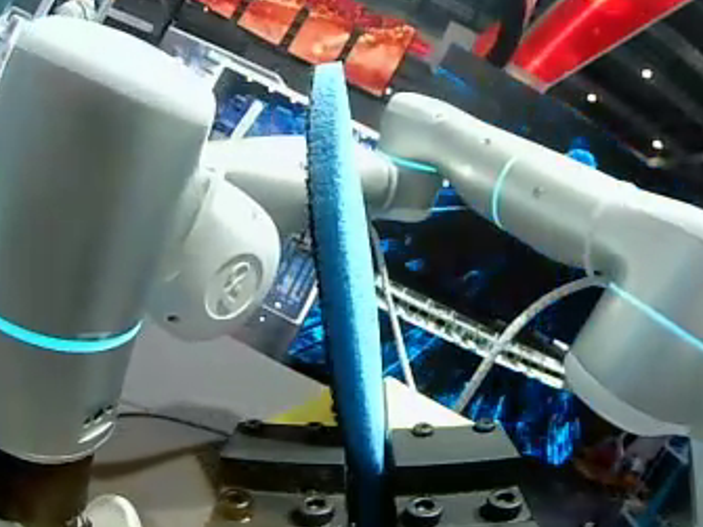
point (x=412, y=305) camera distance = 246 cm
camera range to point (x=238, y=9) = 533 cm
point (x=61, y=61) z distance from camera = 11 cm
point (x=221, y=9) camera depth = 528 cm
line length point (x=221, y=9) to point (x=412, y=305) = 515 cm
